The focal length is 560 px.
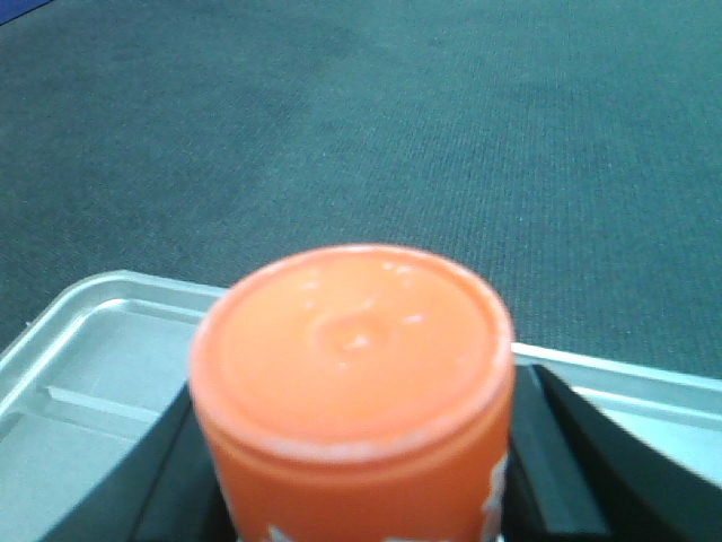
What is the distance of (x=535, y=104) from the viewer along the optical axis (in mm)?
312

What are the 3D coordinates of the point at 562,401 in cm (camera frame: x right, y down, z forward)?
(3.1, 2.3, 8.7)

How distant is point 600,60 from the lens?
1.176 feet

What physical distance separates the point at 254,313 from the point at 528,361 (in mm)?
113

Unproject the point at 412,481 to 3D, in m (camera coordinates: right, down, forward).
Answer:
(0.006, 0.026, 0.065)

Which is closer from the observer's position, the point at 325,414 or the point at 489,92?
the point at 325,414

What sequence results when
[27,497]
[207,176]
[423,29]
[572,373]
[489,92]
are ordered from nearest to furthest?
1. [27,497]
2. [572,373]
3. [207,176]
4. [489,92]
5. [423,29]

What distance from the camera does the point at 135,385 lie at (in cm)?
16.7

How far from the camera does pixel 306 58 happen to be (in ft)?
1.212

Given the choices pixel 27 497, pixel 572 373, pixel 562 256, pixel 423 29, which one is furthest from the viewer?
pixel 423 29

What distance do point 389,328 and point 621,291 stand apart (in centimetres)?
14.6

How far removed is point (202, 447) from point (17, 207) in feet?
0.674

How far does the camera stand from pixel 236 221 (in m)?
0.229

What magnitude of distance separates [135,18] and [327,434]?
0.455m

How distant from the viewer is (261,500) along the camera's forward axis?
0.217 ft

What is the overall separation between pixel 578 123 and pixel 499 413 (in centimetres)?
25.8

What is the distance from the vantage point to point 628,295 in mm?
194

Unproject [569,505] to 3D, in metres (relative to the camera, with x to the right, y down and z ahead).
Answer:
(0.026, 0.032, 0.072)

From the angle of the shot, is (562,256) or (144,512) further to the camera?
(562,256)

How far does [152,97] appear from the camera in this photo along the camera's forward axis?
32.0 centimetres

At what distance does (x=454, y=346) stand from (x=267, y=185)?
189 millimetres

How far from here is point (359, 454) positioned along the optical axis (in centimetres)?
6.4

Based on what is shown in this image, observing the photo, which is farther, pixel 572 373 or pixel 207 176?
pixel 207 176
